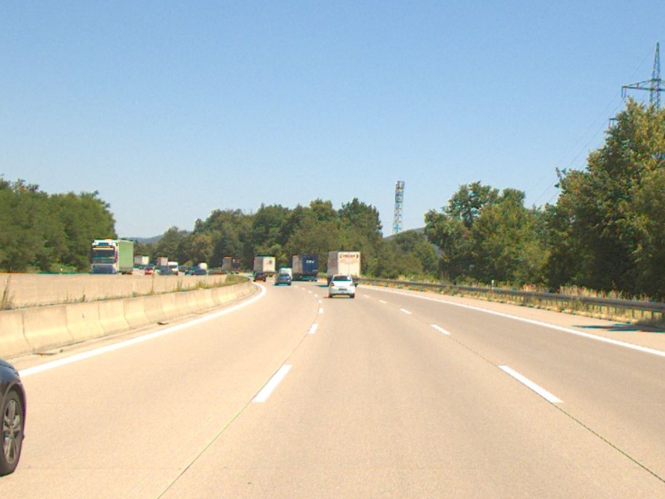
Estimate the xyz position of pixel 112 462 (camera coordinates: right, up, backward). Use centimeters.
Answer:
(-184, -170, -1025)

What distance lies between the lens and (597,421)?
12.8m

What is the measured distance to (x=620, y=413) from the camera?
45.0 feet

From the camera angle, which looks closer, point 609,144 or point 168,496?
point 168,496

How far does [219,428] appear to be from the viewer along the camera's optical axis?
12266 mm

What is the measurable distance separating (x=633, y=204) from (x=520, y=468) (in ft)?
180

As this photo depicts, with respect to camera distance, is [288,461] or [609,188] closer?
[288,461]

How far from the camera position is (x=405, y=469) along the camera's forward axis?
9663mm

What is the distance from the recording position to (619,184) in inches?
2423

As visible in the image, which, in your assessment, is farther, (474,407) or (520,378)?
(520,378)

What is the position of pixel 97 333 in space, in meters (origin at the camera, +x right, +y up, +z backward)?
(-5.70, -1.95, -29.89)

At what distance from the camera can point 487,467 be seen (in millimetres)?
9700

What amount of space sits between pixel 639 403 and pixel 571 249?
52.5m

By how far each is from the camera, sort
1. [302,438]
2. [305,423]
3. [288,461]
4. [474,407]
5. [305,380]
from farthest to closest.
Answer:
[305,380] → [474,407] → [305,423] → [302,438] → [288,461]

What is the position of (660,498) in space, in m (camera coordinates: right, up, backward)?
(2.30, -1.66, -8.31)

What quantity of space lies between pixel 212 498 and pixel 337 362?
1341 centimetres

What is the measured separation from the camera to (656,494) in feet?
27.8

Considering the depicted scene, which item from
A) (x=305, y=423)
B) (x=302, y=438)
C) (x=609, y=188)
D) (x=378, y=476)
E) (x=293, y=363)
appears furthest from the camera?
(x=609, y=188)

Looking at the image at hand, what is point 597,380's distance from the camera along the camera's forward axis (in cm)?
1798

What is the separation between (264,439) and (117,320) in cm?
2224

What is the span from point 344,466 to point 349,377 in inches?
347

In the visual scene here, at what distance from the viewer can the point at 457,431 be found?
12.0 m

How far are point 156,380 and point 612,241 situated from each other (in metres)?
46.9
